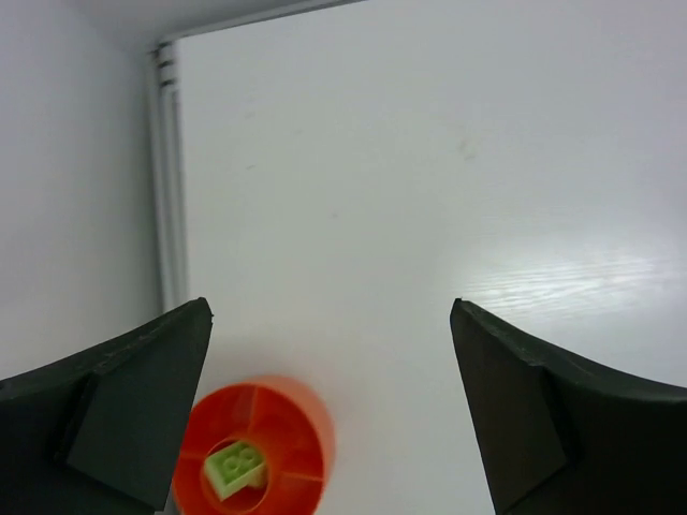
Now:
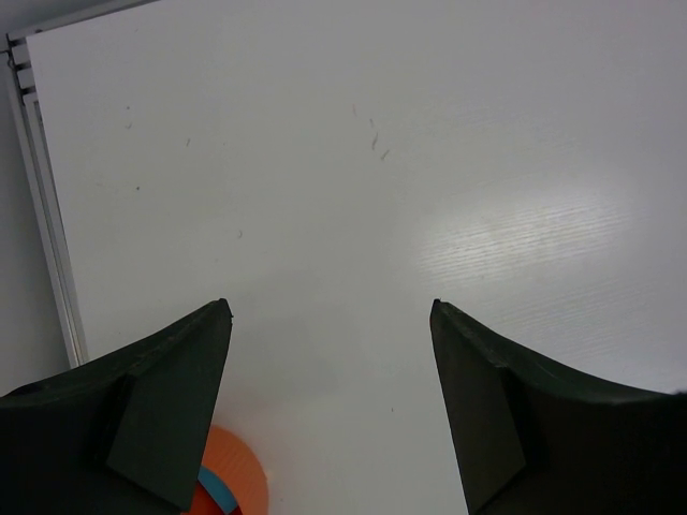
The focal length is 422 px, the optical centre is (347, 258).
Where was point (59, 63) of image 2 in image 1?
[198, 62]
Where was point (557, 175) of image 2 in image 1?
[631, 185]
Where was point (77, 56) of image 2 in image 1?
[213, 57]
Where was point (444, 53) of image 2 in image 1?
[531, 72]
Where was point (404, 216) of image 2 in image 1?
[483, 210]
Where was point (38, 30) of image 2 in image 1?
[184, 36]
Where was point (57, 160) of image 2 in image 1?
[185, 140]
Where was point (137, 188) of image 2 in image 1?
[249, 167]
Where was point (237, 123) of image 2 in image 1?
[341, 120]
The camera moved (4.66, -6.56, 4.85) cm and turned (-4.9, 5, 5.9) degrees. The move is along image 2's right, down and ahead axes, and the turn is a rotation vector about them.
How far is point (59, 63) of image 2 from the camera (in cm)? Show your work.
In image 1: (198, 62)
Lens distortion: small
Corrected for the turn = (198, 62) rotated by (4.9, -5, -5.9) degrees = (124, 28)
Parallax in x = 124 - 59 = 65 px
Pixels from centre = 124 - 347 = -223 px
Depth = (focal length * move right - pixels from centre * move ahead) / parallax = (422 * 4.66 - (-223) * 4.85) / 65 = (1966.52 - (-1081.55)) / 65 = 3048.07 / 65 = 46.9 cm
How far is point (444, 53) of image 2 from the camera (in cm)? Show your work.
In image 1: (531, 72)
Lens distortion: small
Corrected for the turn = (531, 72) rotated by (4.9, -5, -5.9) degrees = (474, 17)
Parallax in y = 17 - 53 = -36 px
Pixels from centre = 17 - 258 = -241 px
Depth = (focal length * move down - pixels from centre * move ahead) / parallax = (422 * (-6.56) - (-241) * 4.85) / (-36) = (-2768.32 - (-1168.85)) / (-36) = -1599.47 / (-36) = 44.4 cm
